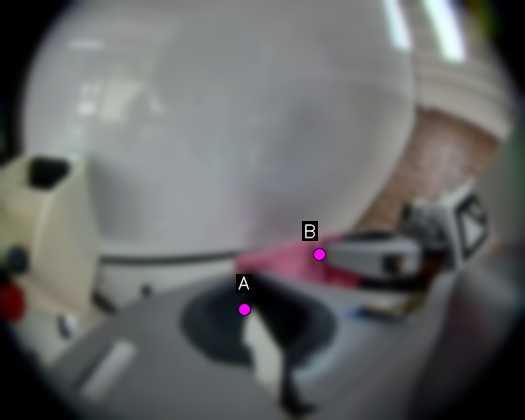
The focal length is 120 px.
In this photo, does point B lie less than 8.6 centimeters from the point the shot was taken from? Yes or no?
no
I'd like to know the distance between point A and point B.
about 8.9 centimeters
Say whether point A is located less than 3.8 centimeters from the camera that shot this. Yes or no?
no
